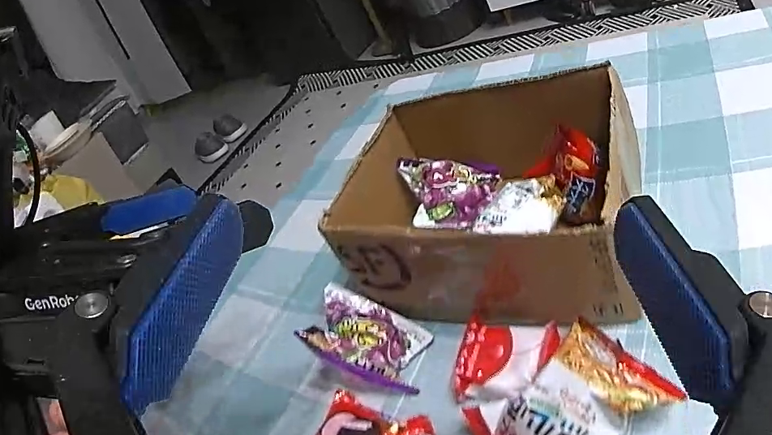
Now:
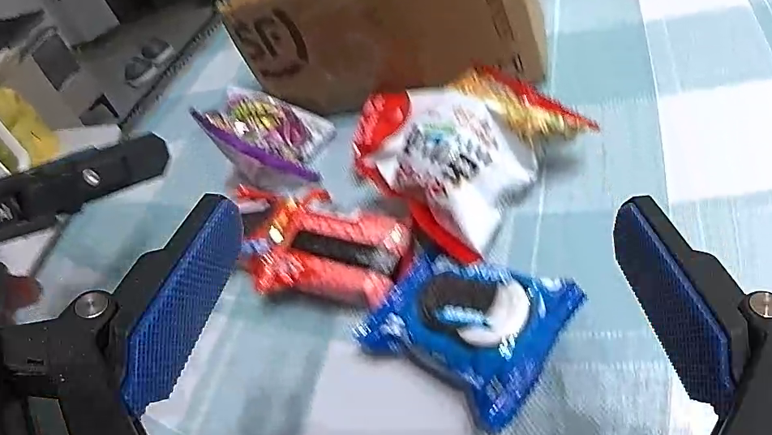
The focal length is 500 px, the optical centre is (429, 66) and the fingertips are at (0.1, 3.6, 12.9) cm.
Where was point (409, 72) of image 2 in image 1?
[509, 297]
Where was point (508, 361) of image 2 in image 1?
out of view
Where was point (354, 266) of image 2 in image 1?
out of view
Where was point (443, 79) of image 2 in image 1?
[544, 313]
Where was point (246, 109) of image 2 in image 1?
[348, 327]
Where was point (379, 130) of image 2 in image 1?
[480, 364]
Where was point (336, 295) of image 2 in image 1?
out of view
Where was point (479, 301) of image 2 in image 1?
out of view
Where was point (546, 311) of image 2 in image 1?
out of view
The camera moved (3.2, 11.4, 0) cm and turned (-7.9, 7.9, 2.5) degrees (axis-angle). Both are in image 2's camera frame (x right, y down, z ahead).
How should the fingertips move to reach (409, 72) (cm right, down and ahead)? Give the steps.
Same point in image 1: (509, 297)
Lens distortion: too large to triangulate
Estimated depth ≈ 33.8 cm
Right of the camera = (x - centre x) * depth / focal length = (409 - 429) * 33.8 / 500 = -1.4 cm
Down from the camera = (y - centre y) * depth / focal length = (72 - 66) * 33.8 / 500 = 0.4 cm
From the fingertips = (right, down, depth) - fingertips = (-1.4, 0.4, 33.8) - (0.1, 3.6, 12.9) = (-1.5, -3.2, 20.9) cm
Between the fingers? no
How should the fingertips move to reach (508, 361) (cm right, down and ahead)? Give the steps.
Same point in image 1: out of view, so can't triangulate
Estimated depth ≈ 16.6 cm
Right of the camera ≈ 3.1 cm
Down from the camera ≈ 11.3 cm
From the fingertips = (right, down, depth) - fingertips = (3.1, 11.3, 16.6) - (0.1, 3.6, 12.9) = (3.0, 7.7, 3.7) cm
Between the fingers? no
